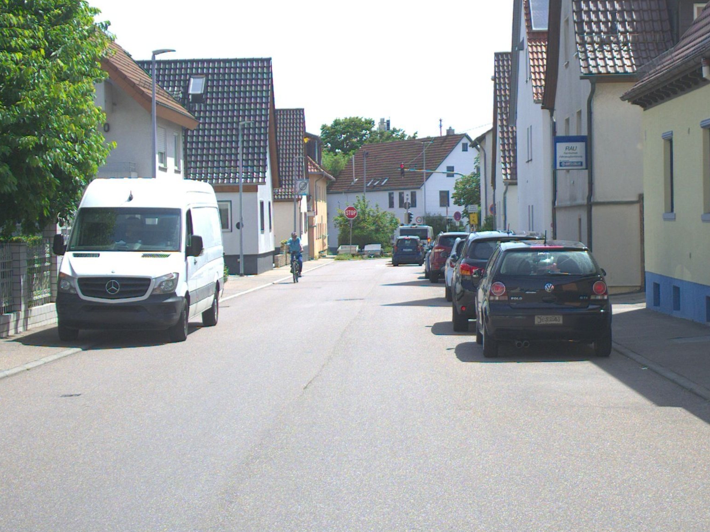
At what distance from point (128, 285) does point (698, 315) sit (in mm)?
8947

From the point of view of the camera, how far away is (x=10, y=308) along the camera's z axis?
25.7 m

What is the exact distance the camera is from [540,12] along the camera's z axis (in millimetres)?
52947

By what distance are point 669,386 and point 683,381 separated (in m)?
0.63

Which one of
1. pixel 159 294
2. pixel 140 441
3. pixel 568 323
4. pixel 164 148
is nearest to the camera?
pixel 140 441

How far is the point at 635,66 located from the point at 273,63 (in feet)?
124

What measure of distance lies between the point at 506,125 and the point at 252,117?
1201 cm

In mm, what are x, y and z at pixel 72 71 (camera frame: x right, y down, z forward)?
(-4530, -3113, 25607)

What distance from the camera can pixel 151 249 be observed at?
24.4m

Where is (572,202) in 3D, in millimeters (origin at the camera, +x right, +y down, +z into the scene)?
(6130, -1773, 44598)

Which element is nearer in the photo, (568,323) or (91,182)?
(568,323)

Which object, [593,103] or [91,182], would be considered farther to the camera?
[593,103]

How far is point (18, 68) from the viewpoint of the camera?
23.2 m

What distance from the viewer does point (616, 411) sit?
1361 centimetres

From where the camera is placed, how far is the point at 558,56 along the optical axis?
5138 centimetres

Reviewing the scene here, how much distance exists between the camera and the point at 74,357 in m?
21.5

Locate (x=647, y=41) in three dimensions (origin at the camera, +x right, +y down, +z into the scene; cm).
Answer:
(680, -518, 3670)

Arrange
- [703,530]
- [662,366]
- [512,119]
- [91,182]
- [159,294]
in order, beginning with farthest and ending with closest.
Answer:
[512,119], [91,182], [159,294], [662,366], [703,530]

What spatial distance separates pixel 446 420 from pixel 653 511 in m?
4.45

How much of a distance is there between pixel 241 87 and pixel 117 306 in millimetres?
48041

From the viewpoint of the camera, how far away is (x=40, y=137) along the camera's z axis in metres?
22.7

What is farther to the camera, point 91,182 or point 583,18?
point 583,18

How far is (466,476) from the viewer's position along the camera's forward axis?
33.0 feet
